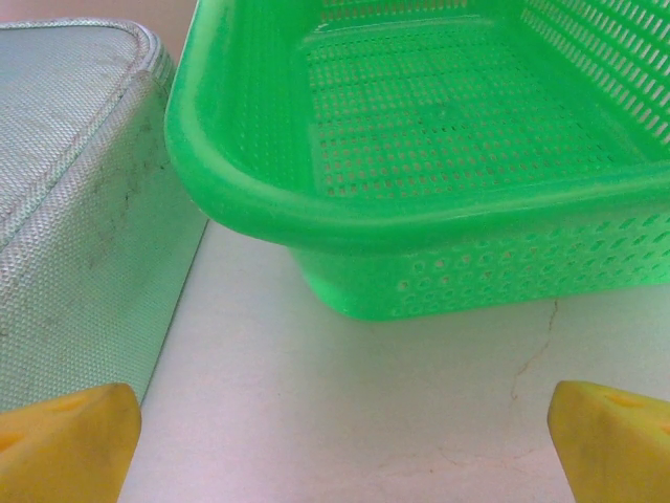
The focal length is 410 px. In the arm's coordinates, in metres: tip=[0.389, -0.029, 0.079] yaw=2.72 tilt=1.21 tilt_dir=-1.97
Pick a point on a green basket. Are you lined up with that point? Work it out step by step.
Green basket: at (445, 154)
Spot straight below the gripper: (352, 484)
Gap right in the image: about 0.062 m
Gap up in the image: about 0.178 m
Image right, in the arm's axes = (cos(yaw), sin(yaw)) = (cos(2.72), sin(2.72)) = (-0.912, 0.409)
Image up, in the arm's axes = (-sin(yaw), cos(yaw)) = (-0.409, -0.912)
Move = gap right * image right + gap up * image up = 0.062 * (-0.912, 0.409) + 0.178 * (-0.409, -0.912) = (-0.129, -0.137) m
Goal = tip + move = (0.389, -0.029) + (-0.129, -0.137) = (0.260, -0.166) m
Distance to move = sqrt((-0.129)^2 + (-0.137)^2) = 0.188 m
Lined up (within 0.02 m)? 0.188 >= 0.02, so no
